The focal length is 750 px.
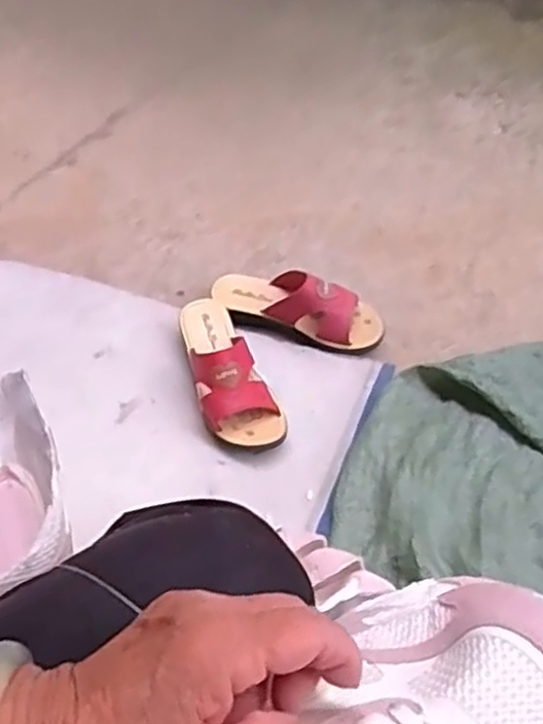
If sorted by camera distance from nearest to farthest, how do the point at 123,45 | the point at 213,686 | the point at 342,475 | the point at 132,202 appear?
the point at 213,686
the point at 342,475
the point at 132,202
the point at 123,45

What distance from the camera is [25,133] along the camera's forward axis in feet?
4.27

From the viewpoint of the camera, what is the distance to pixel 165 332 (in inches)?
38.48

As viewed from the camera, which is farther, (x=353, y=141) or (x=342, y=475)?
(x=353, y=141)

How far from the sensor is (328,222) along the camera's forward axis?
1.11 metres

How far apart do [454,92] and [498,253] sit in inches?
16.34

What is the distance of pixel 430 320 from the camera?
100.1 centimetres

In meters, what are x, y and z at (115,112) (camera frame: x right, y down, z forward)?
(-0.272, -0.436, 1.305)

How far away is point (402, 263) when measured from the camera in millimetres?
1062

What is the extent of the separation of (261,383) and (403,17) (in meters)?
0.97

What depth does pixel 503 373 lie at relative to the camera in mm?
905

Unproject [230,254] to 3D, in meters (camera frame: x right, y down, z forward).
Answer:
(-0.059, -0.156, 1.087)

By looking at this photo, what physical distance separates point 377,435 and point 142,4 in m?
1.14

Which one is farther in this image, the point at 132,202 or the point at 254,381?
the point at 132,202

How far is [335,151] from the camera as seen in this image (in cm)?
121.9

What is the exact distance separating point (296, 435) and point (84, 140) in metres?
0.69

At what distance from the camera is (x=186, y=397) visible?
91.4 cm

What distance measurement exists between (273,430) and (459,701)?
1.929 feet

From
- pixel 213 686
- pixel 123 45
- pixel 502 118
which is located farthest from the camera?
pixel 123 45

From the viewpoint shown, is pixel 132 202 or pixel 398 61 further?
pixel 398 61

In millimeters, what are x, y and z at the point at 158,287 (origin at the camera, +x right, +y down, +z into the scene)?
(-163, -108, 1078)

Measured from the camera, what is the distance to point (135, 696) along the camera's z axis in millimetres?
236

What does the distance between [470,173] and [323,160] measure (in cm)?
23.4
